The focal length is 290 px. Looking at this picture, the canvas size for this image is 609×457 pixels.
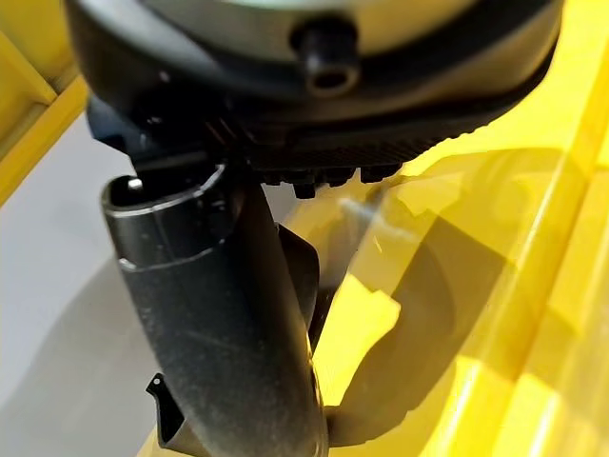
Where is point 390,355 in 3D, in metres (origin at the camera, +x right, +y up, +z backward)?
(0.035, -0.046, -0.114)

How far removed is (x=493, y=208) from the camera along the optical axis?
0.112 m

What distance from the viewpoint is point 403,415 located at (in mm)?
96

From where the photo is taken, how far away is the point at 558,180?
3.81 inches

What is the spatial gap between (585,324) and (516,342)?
0.018 m

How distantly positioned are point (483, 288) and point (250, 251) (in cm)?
8.4

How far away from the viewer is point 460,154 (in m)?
0.146

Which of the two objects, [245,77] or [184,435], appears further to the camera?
[184,435]

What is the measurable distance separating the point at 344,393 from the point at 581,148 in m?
0.129

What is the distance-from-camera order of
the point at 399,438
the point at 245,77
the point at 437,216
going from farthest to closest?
the point at 437,216, the point at 399,438, the point at 245,77

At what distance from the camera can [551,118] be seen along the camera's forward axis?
112 mm

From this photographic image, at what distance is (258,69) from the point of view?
47 millimetres

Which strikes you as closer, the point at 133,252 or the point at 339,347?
the point at 133,252

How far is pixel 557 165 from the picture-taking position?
10.0 centimetres

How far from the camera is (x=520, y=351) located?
8.6 centimetres

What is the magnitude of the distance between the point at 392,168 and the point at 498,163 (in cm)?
6.6

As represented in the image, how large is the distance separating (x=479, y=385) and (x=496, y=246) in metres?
0.048

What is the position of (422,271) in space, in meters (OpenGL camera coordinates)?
(0.052, -0.014, -0.124)

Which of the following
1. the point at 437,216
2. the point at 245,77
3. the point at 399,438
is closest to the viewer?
the point at 245,77

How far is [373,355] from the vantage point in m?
0.121

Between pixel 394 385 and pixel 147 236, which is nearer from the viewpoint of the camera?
pixel 147 236

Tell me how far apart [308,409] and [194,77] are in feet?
0.261

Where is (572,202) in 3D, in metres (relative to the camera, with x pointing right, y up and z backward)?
(0.091, 0.013, -0.095)
